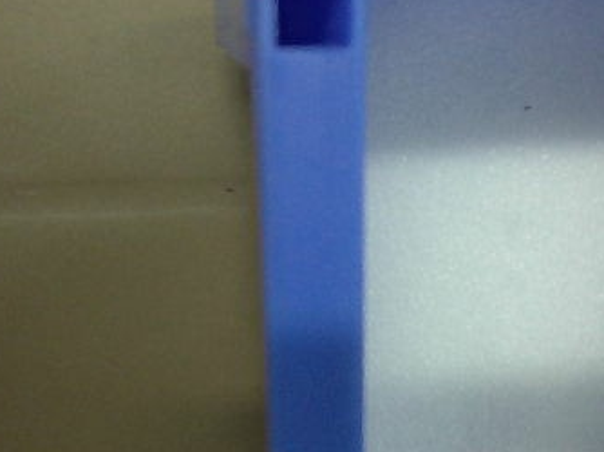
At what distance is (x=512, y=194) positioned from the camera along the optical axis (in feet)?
0.813

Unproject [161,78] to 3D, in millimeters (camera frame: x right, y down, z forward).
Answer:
(-42, -44, 249)

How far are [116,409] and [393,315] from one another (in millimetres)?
94

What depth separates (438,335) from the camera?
25.5cm

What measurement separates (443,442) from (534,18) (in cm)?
13.0

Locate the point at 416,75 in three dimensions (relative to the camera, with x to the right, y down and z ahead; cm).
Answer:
(3.2, -4.3, 23.9)

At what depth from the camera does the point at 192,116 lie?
0.825 feet

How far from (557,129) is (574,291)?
0.050 metres

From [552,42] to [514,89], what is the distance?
0.016m

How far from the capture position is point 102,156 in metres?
0.252

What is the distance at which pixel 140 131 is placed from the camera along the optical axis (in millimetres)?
251

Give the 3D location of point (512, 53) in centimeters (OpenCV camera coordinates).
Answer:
(5.9, -4.9, 23.9)

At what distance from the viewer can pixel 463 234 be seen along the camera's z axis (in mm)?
249

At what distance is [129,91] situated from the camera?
0.817ft

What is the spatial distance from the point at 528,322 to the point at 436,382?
3.3 centimetres

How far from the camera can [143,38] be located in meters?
0.247

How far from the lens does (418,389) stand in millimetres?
258

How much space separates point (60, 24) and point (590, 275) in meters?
0.175
